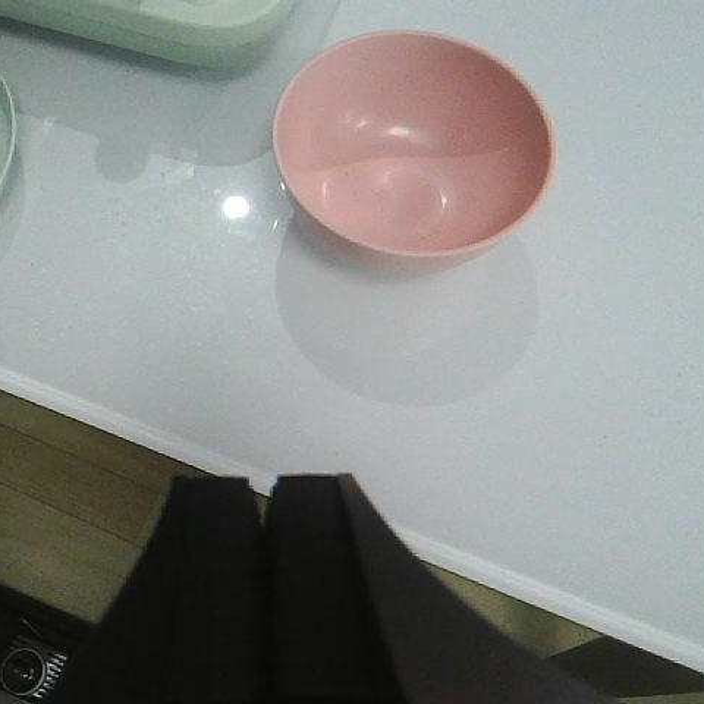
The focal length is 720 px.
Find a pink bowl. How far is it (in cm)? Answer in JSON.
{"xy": [415, 145], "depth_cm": 39.7}
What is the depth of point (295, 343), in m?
0.367
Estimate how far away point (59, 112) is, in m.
0.428
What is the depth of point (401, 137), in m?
0.395
